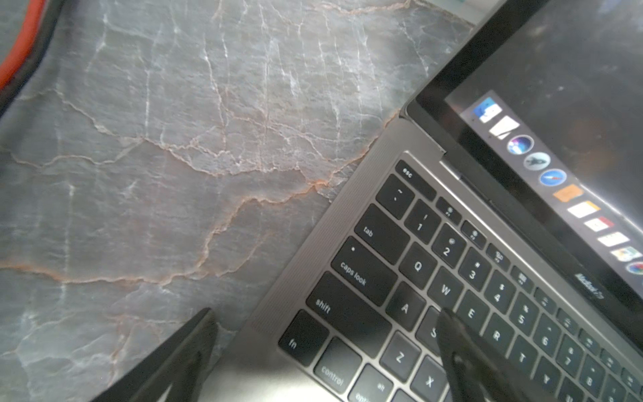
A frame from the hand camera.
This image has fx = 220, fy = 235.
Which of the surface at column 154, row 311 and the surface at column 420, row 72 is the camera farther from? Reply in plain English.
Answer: That would be the surface at column 420, row 72.
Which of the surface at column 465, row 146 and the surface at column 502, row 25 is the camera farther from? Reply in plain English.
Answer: That would be the surface at column 465, row 146.
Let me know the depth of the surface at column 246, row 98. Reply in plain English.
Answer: I'd estimate 11.2 cm.
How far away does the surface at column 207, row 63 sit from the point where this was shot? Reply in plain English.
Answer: Close to 11.0 cm.
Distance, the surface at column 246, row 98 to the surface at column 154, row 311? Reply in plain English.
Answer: They're about 9.7 cm apart.
